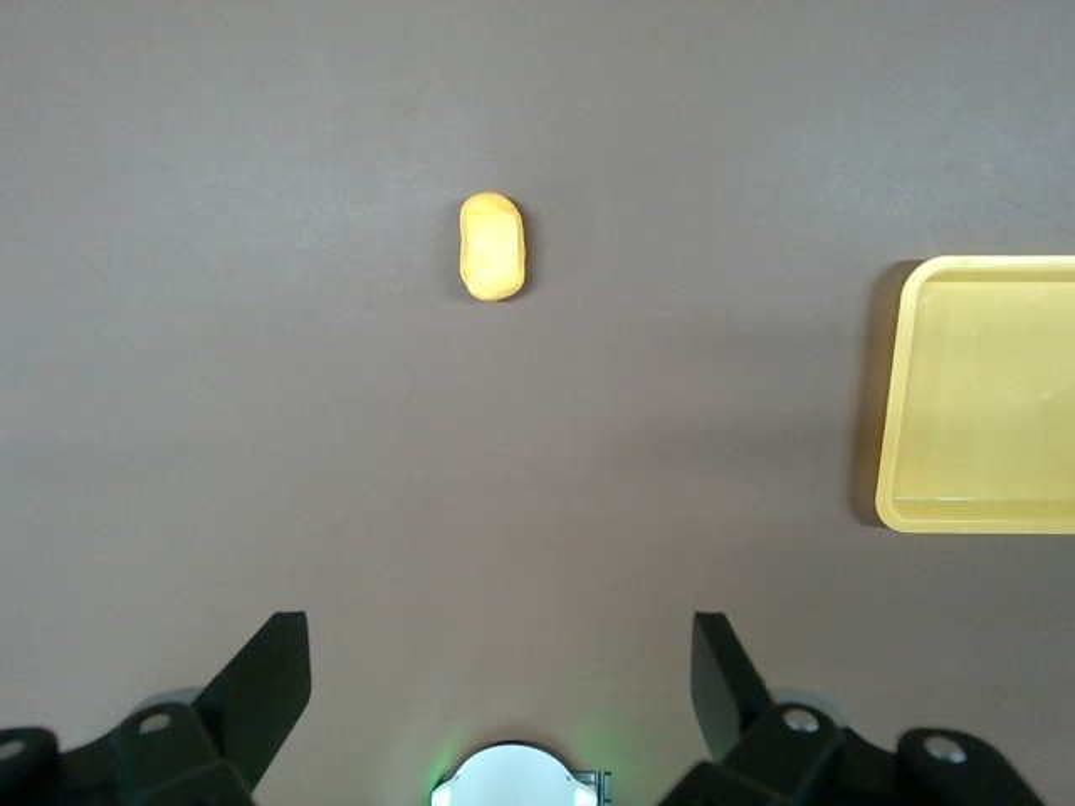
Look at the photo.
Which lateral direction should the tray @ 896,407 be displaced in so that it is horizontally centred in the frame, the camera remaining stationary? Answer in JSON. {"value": "left"}
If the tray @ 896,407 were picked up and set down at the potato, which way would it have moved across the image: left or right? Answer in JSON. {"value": "left"}
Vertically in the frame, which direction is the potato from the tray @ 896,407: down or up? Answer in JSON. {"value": "up"}
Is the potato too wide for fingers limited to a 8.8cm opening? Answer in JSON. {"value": false}
